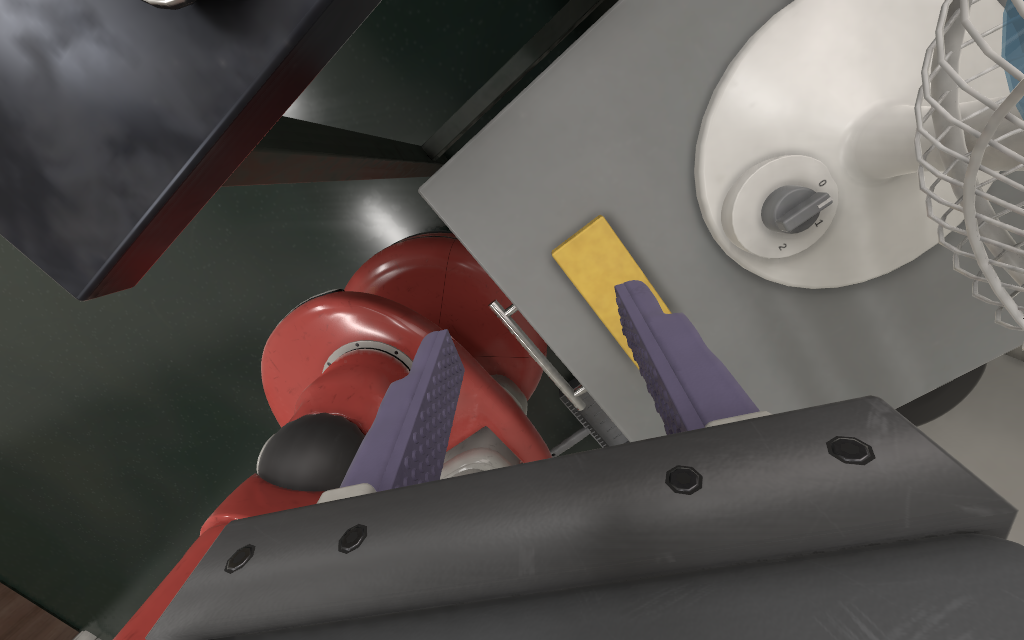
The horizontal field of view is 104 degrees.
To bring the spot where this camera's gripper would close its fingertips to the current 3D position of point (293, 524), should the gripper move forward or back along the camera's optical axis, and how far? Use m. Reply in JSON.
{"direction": "back", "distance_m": 0.083}

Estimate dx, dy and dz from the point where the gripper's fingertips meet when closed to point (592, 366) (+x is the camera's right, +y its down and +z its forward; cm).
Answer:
(6.6, 3.9, 21.8)

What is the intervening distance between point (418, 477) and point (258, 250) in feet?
3.55

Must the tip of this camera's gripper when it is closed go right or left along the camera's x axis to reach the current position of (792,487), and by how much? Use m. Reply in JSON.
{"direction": "right", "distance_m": 0.026}

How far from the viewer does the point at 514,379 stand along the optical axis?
86.7cm

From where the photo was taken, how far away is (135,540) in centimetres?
136.5

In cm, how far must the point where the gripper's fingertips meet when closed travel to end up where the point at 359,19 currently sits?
16.2

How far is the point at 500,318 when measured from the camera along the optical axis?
17.47 inches

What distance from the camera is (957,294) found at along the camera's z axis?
0.33 metres

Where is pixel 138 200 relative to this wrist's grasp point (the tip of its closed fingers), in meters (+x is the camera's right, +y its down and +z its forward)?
(-0.186, -0.060, 0.038)

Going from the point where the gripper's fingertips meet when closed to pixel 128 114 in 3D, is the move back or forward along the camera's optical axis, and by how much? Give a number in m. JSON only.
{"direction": "forward", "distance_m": 0.025}

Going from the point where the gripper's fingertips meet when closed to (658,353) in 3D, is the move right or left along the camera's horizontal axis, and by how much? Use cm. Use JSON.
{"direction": "right", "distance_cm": 2.8}

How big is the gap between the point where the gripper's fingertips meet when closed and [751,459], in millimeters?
102

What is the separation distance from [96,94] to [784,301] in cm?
45.0

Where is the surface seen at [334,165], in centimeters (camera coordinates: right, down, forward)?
(-17.5, -15.2, 39.6)

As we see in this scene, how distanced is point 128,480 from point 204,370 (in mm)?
542

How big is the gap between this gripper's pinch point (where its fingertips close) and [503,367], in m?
0.71

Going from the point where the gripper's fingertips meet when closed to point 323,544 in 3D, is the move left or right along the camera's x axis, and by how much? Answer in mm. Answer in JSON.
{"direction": "left", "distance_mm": 38}

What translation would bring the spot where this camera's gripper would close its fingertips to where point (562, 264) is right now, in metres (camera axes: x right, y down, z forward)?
(0.032, -0.049, 0.173)

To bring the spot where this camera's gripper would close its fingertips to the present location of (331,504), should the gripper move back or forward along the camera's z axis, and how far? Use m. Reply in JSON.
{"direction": "back", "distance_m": 0.082}
